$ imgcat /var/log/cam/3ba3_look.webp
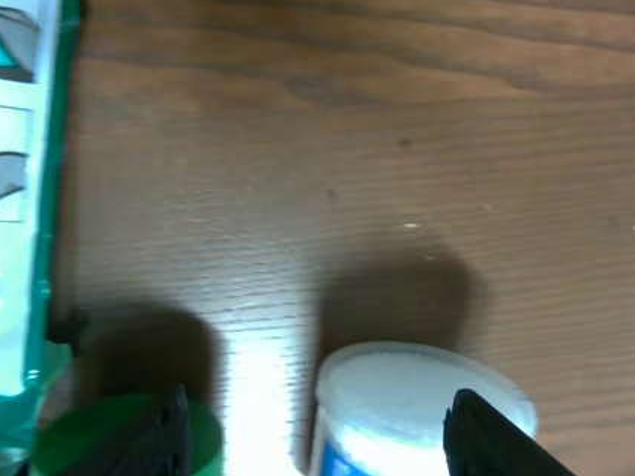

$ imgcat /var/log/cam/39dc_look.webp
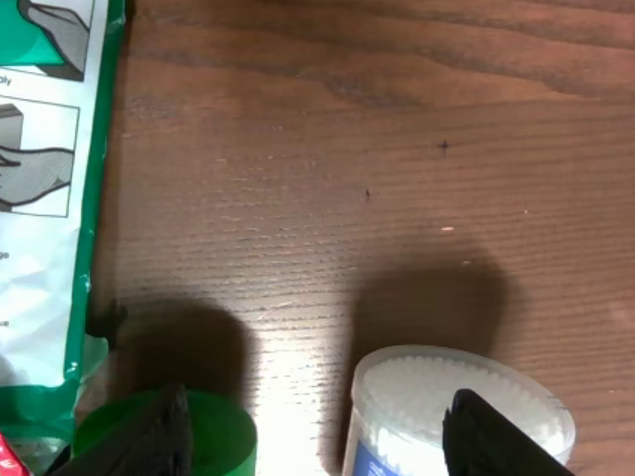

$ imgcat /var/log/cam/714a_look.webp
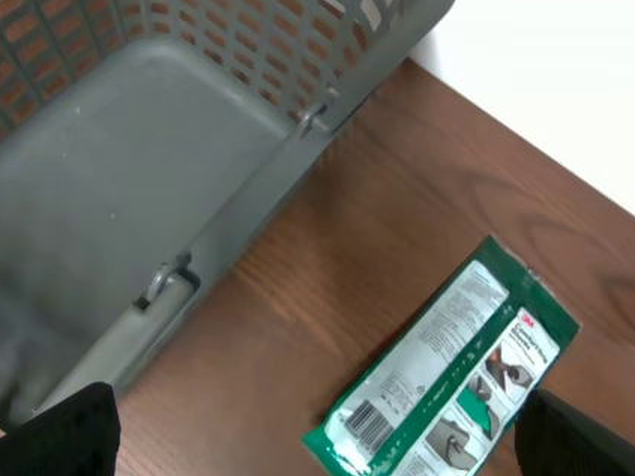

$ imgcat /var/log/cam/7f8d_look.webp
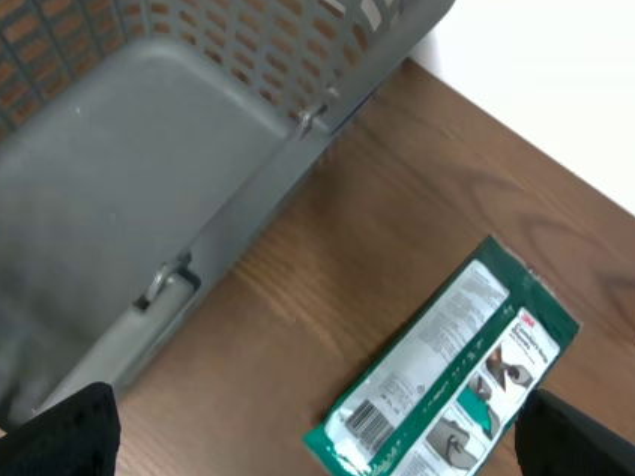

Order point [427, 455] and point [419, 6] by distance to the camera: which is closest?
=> Point [419, 6]
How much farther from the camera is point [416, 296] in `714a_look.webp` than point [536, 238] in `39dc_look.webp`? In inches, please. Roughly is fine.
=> 11 inches
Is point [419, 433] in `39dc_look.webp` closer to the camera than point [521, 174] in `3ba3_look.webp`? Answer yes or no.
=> Yes
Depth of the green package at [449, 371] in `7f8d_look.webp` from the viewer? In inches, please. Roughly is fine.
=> 18 inches
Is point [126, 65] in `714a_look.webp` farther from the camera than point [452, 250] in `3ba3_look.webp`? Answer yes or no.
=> Yes
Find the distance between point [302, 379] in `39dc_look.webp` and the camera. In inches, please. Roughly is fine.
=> 9 inches
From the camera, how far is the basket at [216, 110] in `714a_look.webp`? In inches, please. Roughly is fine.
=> 20 inches
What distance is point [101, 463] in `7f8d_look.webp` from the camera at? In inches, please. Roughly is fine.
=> 3 inches
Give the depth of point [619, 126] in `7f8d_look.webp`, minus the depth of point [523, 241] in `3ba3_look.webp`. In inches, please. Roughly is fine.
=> 11 inches
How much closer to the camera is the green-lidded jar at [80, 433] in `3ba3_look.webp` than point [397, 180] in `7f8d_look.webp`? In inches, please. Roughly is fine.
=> 14 inches
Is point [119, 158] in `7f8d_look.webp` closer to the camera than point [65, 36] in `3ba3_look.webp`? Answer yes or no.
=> No
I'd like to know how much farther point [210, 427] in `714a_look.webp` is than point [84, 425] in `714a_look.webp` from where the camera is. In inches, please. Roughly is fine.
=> 14 inches
